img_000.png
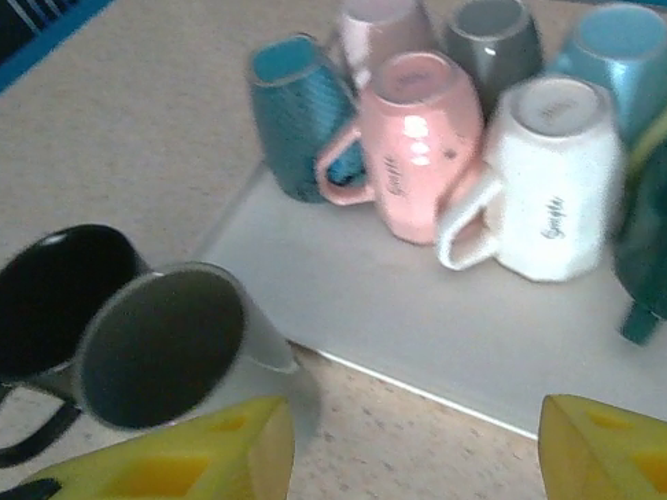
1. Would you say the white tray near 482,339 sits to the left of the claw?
No.
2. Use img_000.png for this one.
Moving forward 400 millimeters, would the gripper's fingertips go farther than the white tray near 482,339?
Yes.
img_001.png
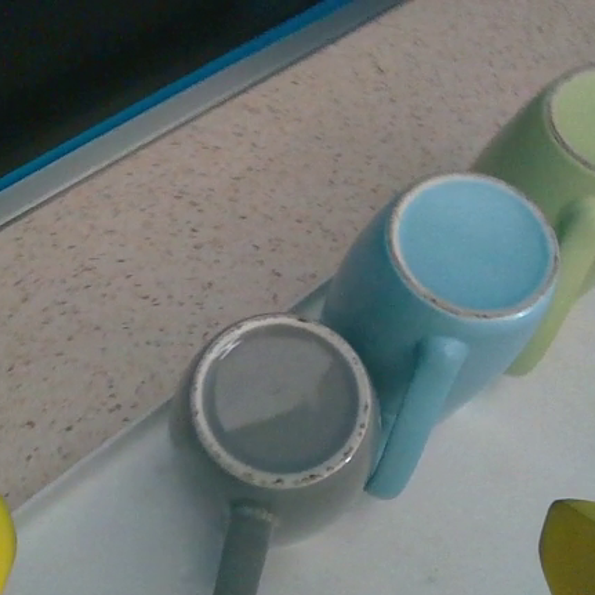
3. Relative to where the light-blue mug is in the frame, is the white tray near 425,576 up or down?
down
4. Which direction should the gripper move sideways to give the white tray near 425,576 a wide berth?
left
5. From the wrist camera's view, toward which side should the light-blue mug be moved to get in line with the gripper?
left
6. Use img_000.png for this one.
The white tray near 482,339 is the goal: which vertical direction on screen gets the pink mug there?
down
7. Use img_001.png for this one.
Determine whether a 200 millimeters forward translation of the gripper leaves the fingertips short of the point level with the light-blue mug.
No.
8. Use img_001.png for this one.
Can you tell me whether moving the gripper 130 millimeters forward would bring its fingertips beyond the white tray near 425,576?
Yes.
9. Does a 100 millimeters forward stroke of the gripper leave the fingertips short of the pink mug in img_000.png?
Yes.
